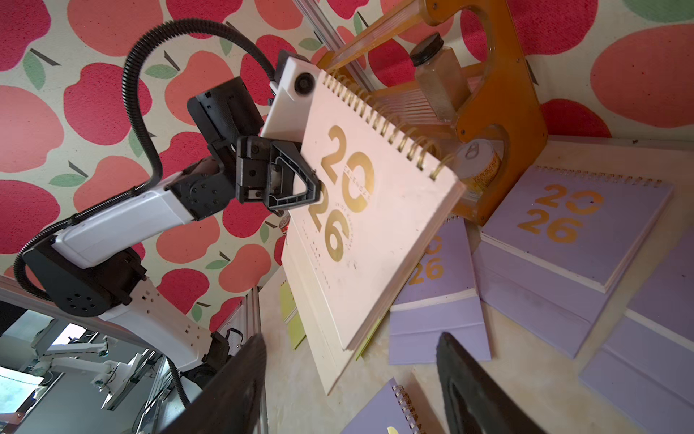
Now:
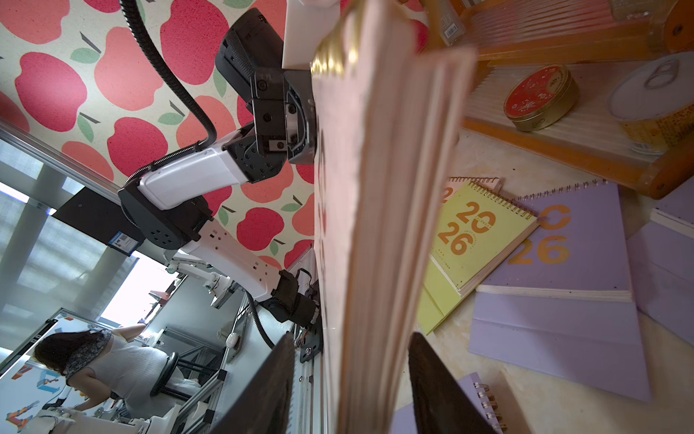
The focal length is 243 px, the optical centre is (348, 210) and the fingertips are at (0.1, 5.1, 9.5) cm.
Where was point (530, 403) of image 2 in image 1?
[432, 390]
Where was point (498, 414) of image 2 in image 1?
[411, 406]
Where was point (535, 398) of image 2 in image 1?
[434, 385]
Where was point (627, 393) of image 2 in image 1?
[480, 358]
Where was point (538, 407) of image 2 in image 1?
[437, 391]
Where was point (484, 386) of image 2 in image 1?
[399, 386]
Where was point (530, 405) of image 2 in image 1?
[431, 392]
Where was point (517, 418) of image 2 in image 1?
[424, 405]
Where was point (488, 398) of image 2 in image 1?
[402, 396]
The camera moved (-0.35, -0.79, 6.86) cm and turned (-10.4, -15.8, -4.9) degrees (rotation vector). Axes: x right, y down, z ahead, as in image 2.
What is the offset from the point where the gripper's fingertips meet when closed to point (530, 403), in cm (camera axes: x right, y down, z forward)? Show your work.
In image 1: (432, 390)
Lens distortion: small
Without the rotation = (432, 390) rotated by (10.4, 15.8, 4.9) degrees = (486, 356)
Disparity in y = 356 − 403 = -47 px
Pixels from centre = 356 − 210 = 146 px
Depth = (focal length × move down − pixels from centre × move ahead) ÷ disparity = (243 × (-0.79) − 146 × 6.86) ÷ (-47) = (-191.97 − 1001.56) ÷ (-47) = -1193.53 ÷ (-47) = 25.4 cm
Right of the camera ≈ 19.1 cm
Down from the camera ≈ 18.9 cm
From the fingertips = (right, down, depth) − fingertips = (19.1, 18.9, 25.4) − (0.1, 5.1, 9.5) = (19.0, 13.8, 15.9) cm
Would the fingertips close on that exact spot? no
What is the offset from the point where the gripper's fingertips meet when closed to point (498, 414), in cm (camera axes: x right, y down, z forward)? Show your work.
In image 1: (411, 406)
Lens distortion: small
Without the rotation = (411, 406) rotated by (10.4, 15.8, 4.9) degrees = (461, 364)
Disparity in y = 364 − 414 = -50 px
Pixels from centre = 364 − 210 = 154 px
Depth = (focal length × move down − pixels from centre × move ahead) ÷ disparity = (243 × (-0.79) − 154 × 6.86) ÷ (-50) = (-191.97 − 1056.44) ÷ (-50) = -1248.41 ÷ (-50) = 25.0 cm
Right of the camera ≈ 15.4 cm
Down from the camera ≈ 19.7 cm
From the fingertips = (right, down, depth) − fingertips = (15.4, 19.7, 25.0) − (0.1, 5.1, 9.5) = (15.3, 14.6, 15.5) cm
Would the fingertips close on that exact spot? no
